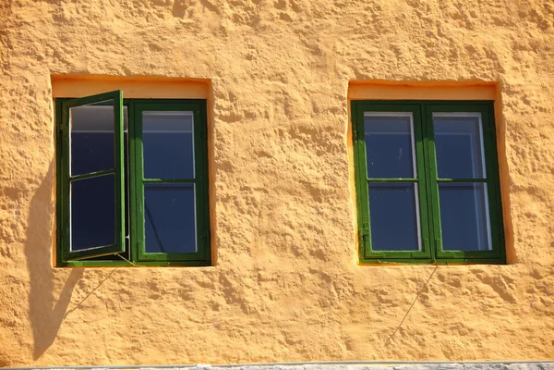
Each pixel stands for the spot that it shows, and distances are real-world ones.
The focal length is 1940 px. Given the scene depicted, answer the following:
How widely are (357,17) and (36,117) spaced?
98.4 inches

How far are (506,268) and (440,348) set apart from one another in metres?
0.80

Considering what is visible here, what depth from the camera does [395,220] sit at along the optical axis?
14.2 metres

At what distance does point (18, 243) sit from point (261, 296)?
1711 millimetres

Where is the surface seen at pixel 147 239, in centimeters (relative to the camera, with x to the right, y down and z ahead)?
(-92, 38, 1376)

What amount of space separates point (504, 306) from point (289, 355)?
161 centimetres

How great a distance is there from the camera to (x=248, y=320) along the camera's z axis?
1338 cm

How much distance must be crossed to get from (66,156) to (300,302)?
1949mm

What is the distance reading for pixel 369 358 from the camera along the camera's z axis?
13.4 metres

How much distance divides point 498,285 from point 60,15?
144 inches

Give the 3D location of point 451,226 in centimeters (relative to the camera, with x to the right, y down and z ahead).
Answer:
(128, 30, 1427)

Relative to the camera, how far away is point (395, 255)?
1394cm

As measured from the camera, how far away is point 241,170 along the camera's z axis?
13760 mm

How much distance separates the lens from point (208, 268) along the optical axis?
13.5 m

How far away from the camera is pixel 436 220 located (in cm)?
1408

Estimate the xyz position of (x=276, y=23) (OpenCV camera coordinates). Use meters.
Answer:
(0.00, -1.17, 14.16)

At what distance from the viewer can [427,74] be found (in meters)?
14.3

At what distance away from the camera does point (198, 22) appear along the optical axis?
1406 centimetres
